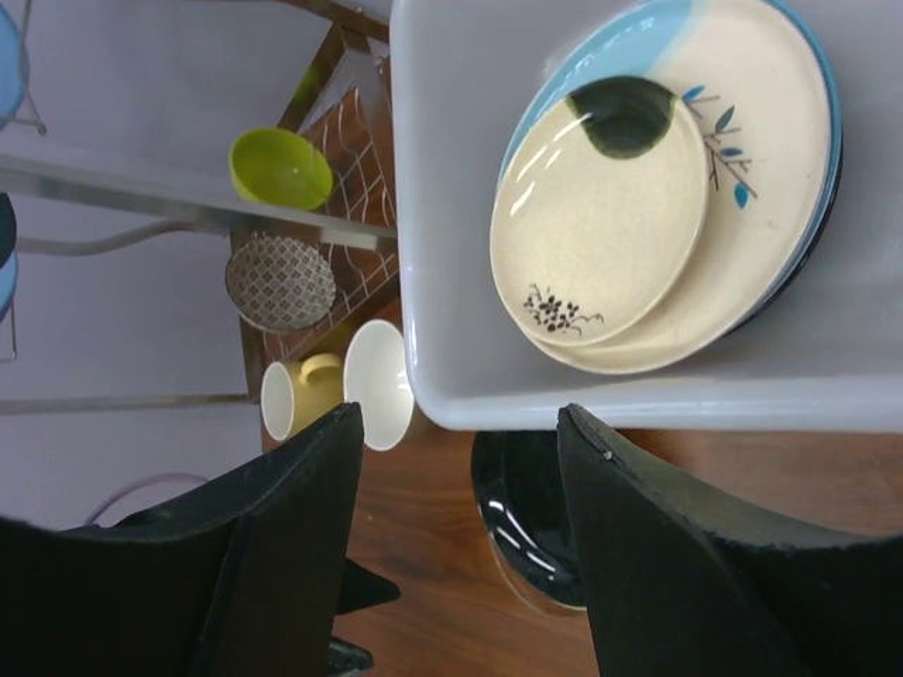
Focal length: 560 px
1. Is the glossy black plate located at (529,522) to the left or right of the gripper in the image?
right
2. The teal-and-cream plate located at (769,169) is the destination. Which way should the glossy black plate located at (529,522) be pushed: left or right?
right
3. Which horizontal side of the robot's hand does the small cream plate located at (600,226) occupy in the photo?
right
